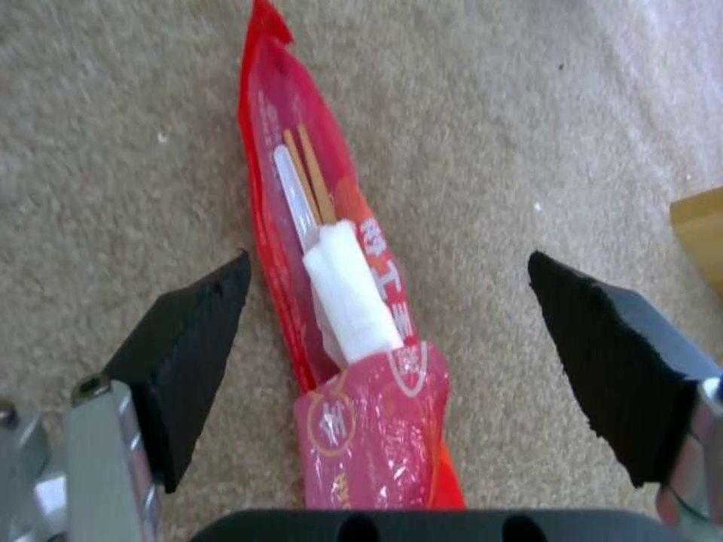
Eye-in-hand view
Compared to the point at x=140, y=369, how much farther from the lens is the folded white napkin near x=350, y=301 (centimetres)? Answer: 8.1 cm.
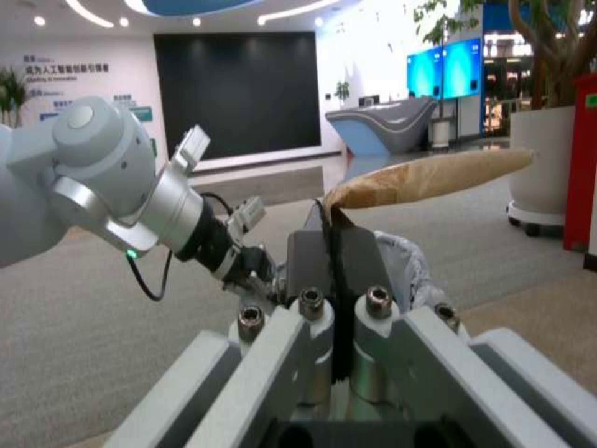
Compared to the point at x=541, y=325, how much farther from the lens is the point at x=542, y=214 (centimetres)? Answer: 68.9 cm.
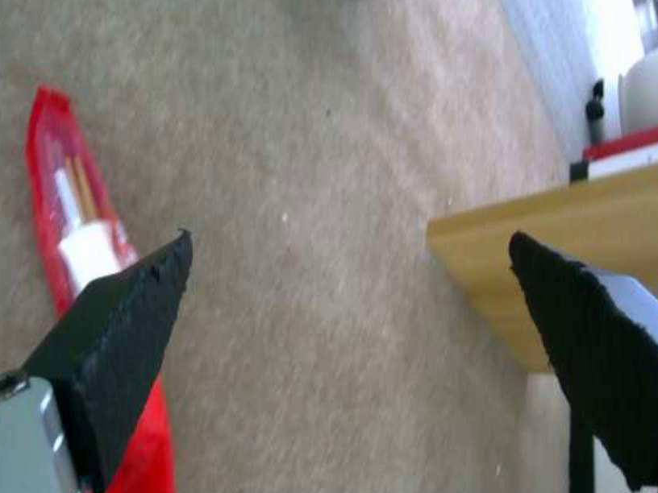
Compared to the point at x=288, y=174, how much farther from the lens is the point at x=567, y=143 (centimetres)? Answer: 72.1 cm.
